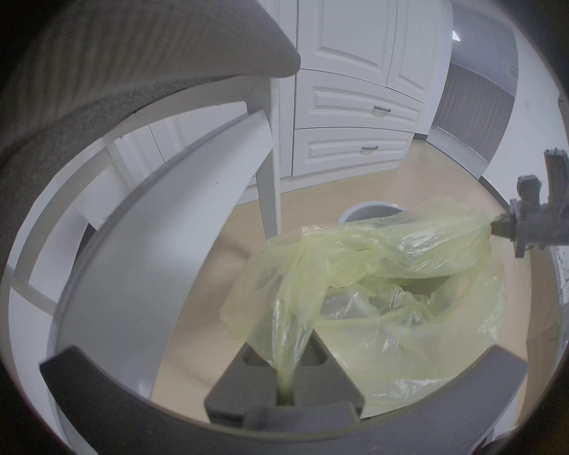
**How much distance separates the camera from the spot at pixel (231, 235), in millimetres?**
504

**how far is it the spot at pixel (244, 244) to the spot at pixel (239, 206)
Use millimetres.**
190

**Report the depth value at the spot at pixel (287, 142). Use millimetres.**
467

**Distance between the spot at pixel (287, 142) and the spot at pixel (231, 235) please
Use millimetres.**
365

**If you measured straight from the spot at pixel (377, 197) to the spot at pixel (315, 204) with a ruler, what would you get, in millimetres?**
322

**Give me the depth of the spot at pixel (377, 197). Use millimetres.**
644

**Where along the depth axis is the spot at pixel (204, 341), counting from the camera, in millimetres?**
297

